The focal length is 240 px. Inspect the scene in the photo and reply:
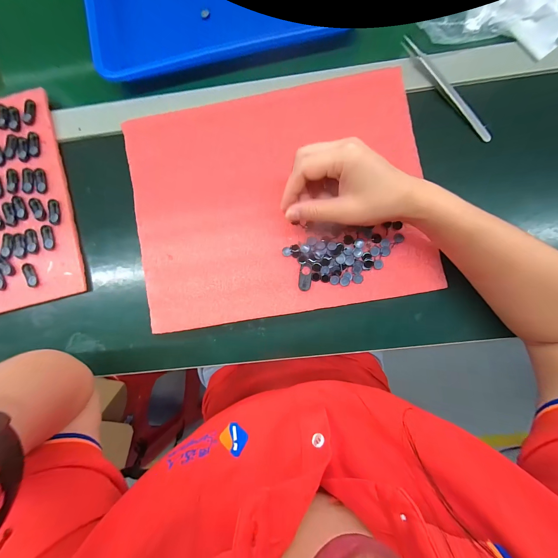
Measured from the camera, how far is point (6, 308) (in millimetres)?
301

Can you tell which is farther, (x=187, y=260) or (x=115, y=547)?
(x=187, y=260)

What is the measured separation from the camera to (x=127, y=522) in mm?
160

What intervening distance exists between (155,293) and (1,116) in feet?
0.986

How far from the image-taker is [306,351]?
0.939ft

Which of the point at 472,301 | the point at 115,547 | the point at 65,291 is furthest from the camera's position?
the point at 65,291

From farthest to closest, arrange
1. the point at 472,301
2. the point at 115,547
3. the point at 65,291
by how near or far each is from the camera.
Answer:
the point at 65,291 → the point at 472,301 → the point at 115,547

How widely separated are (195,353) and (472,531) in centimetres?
26.9

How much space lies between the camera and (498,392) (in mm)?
307

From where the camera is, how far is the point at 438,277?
0.900 feet

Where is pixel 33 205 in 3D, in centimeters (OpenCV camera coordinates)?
(-30.5, -9.2, 30.4)

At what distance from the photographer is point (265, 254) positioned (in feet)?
0.937

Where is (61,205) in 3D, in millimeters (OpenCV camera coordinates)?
(-270, -92, 303)

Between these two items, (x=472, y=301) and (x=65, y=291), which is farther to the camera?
(x=65, y=291)

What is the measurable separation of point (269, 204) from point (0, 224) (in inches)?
13.21

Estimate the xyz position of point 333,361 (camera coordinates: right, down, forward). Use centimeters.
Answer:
(9.2, 13.7, 40.8)

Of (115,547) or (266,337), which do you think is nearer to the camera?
(115,547)

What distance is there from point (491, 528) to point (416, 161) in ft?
1.039

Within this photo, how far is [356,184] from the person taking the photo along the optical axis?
0.204m

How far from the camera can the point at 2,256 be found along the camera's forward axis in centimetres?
30.2

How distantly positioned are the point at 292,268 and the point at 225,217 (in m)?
0.100

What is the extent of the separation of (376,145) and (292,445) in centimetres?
32.9

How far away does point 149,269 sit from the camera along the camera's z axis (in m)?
0.294
